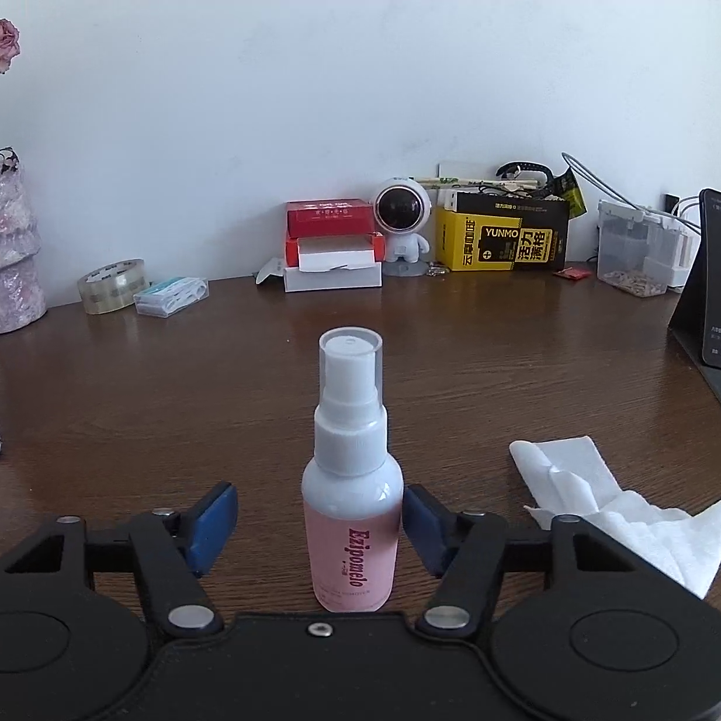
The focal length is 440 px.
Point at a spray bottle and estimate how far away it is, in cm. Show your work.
Position in the image: (351, 515)
Opposite edges: (304, 469), (401, 469)
Span in the image = 401 − 304 = 97 px
True span ≈ 3.0 cm
Depth = focal length × true span ÷ span in the image = 440 × 3.0 ÷ 97 = 13.6 cm
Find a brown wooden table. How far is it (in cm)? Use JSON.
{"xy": [134, 409], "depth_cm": 30.6}
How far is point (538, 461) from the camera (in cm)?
20.3
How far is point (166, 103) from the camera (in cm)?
46.7
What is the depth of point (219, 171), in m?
0.53
